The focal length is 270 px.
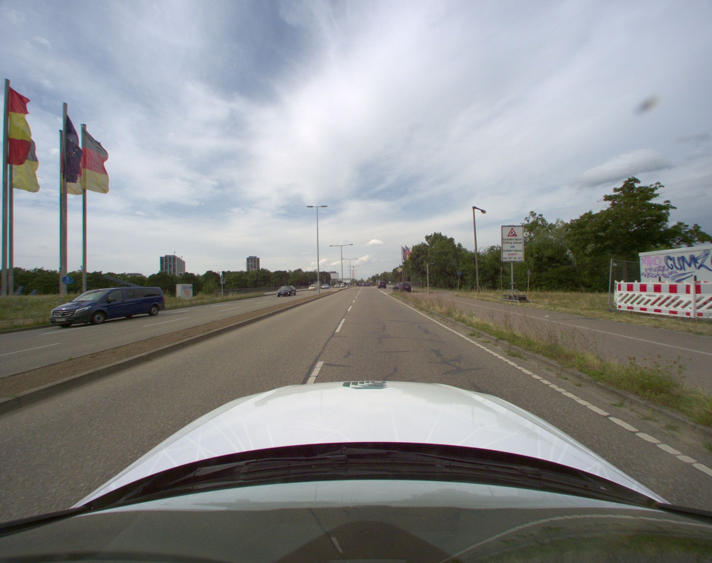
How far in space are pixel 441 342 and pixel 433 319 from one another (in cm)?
423

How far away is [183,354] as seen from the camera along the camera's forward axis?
5.94 meters

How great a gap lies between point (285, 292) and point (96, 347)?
95.6ft

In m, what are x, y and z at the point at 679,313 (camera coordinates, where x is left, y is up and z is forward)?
(-9.08, -0.95, 7.60)

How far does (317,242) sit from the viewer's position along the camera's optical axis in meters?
30.3

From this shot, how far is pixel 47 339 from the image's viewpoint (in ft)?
31.0

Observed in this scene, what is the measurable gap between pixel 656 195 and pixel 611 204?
2.99m

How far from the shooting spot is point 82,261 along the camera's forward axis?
94.8 ft

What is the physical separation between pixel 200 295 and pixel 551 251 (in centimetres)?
4415

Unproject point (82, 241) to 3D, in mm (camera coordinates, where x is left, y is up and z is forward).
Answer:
(30234, 4104, 28959)

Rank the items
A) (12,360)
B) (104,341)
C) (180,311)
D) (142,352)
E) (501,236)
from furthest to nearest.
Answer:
(180,311) > (501,236) > (104,341) > (12,360) > (142,352)

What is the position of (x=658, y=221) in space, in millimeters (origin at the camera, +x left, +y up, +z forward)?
(-25551, 4964, 22920)

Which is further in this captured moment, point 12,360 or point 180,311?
point 180,311

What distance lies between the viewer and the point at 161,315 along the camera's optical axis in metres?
16.6

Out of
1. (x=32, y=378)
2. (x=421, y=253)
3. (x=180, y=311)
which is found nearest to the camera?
(x=32, y=378)

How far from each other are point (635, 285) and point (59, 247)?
47799mm

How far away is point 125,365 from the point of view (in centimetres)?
489

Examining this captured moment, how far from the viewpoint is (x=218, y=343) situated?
696cm

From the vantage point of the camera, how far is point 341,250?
2510 inches

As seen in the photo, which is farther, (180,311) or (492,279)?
(492,279)

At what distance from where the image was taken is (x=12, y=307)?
67.8 feet

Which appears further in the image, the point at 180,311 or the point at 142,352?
the point at 180,311

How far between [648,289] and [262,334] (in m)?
12.2
